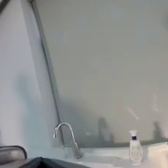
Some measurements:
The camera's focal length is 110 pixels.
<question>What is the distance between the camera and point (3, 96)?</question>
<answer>1.089 meters</answer>
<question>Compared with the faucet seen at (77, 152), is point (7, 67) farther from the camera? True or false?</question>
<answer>True</answer>
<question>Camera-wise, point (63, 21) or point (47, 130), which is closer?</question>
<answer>Point (47, 130)</answer>
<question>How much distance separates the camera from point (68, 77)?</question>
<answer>0.910 meters</answer>
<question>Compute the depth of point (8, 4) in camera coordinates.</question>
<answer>1.157 meters</answer>
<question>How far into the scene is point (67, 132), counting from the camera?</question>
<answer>0.873 meters</answer>
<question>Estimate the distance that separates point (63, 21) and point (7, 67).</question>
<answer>0.753 meters</answer>
